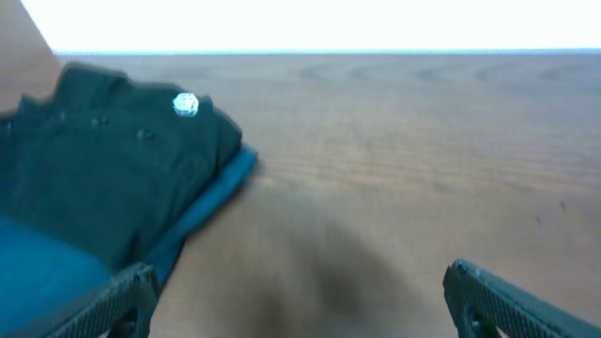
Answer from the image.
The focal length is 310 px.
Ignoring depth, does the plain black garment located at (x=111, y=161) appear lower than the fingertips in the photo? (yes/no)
no
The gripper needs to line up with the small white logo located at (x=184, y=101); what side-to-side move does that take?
left by 10.7 centimetres
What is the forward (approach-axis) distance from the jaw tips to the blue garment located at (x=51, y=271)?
7.7 centimetres
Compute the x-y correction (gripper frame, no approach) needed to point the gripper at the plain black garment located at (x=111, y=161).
left by 14.4 centimetres, then down by 2.3 centimetres
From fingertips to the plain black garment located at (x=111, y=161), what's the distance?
20.1 centimetres
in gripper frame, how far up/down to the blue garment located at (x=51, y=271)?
down by 7.6 centimetres
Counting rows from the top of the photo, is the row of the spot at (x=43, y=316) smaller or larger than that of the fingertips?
larger
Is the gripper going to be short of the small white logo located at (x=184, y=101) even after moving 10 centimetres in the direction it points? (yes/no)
yes
